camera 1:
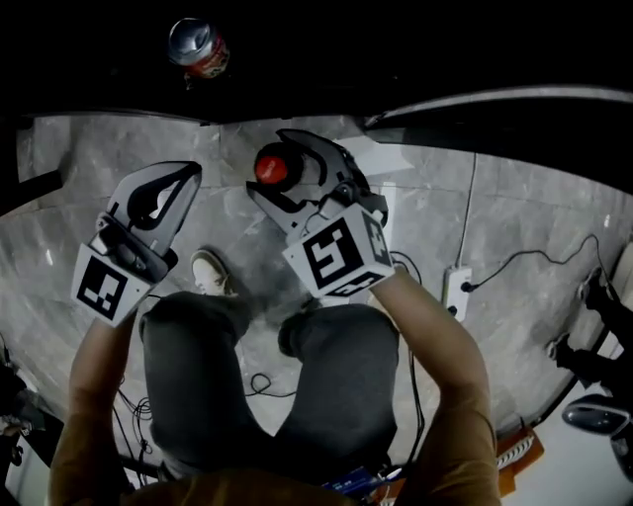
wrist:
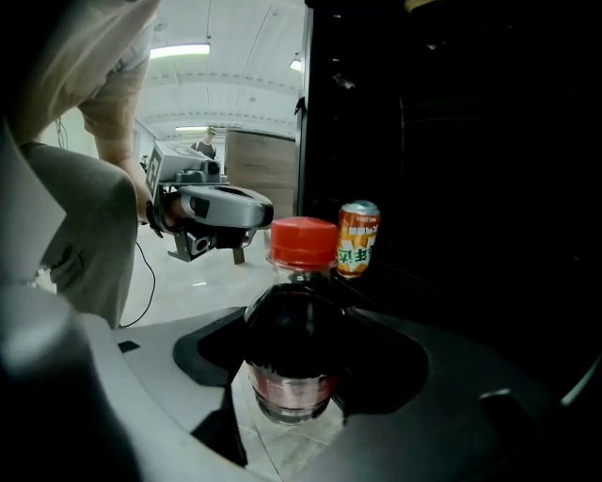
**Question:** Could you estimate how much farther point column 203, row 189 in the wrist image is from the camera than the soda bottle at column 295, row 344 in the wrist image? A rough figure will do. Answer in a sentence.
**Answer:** The range offset of point column 203, row 189 in the wrist image beyond the soda bottle at column 295, row 344 in the wrist image is 3 inches.

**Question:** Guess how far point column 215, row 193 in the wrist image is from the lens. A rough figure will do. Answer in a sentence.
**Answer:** Point column 215, row 193 in the wrist image sits 5 inches from the camera.

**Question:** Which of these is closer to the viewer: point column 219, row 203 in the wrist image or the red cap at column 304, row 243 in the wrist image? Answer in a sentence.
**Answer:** In the comparison between point column 219, row 203 in the wrist image and the red cap at column 304, row 243 in the wrist image, the closer to the camera is the red cap at column 304, row 243 in the wrist image.

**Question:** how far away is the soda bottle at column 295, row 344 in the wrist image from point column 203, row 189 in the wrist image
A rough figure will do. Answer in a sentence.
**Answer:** Between point column 203, row 189 in the wrist image and the soda bottle at column 295, row 344 in the wrist image, the distance is 6 inches.

